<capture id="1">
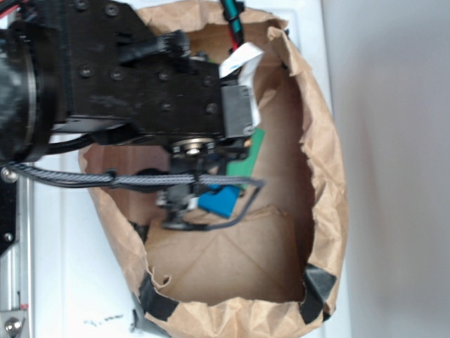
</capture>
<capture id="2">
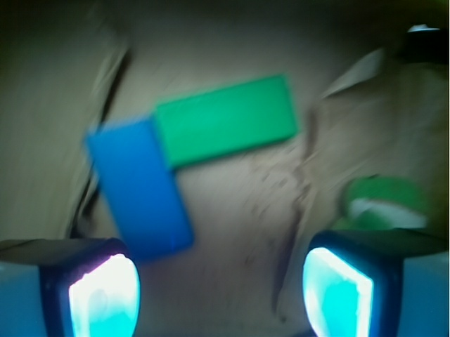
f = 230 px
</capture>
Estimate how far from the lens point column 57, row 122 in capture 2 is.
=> 106mm
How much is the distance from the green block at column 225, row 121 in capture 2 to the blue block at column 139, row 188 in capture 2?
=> 45mm
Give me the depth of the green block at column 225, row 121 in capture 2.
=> 98mm
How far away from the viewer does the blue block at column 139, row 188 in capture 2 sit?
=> 95mm
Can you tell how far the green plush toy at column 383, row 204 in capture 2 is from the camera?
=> 87mm
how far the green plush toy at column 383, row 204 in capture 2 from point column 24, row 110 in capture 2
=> 164mm
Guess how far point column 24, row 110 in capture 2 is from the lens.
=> 105mm
